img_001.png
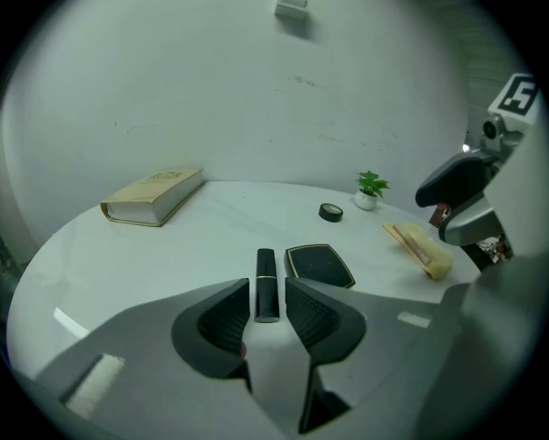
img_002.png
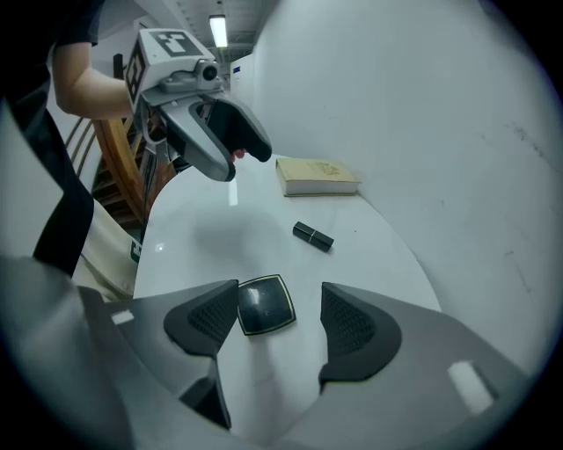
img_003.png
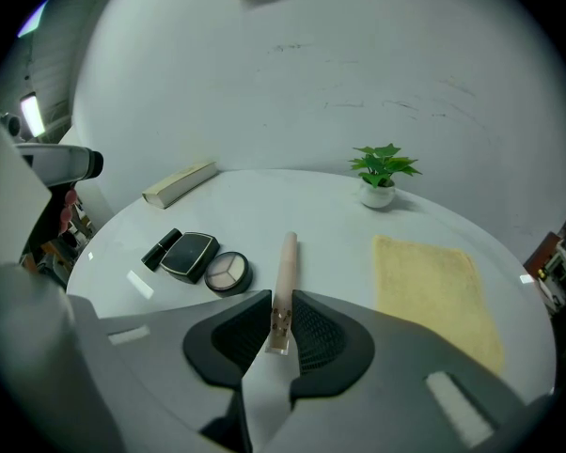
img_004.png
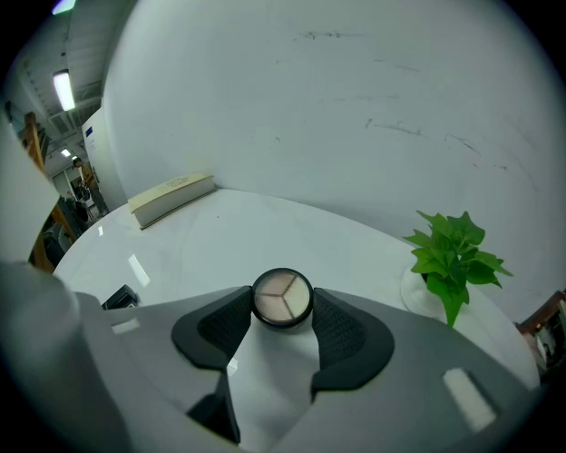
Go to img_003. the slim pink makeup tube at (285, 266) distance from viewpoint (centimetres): 13
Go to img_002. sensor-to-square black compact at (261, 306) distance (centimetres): 14
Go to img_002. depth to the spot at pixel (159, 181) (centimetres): 118
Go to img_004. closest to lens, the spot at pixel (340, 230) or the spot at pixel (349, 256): spot at pixel (349, 256)
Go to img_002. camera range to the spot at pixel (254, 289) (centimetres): 16
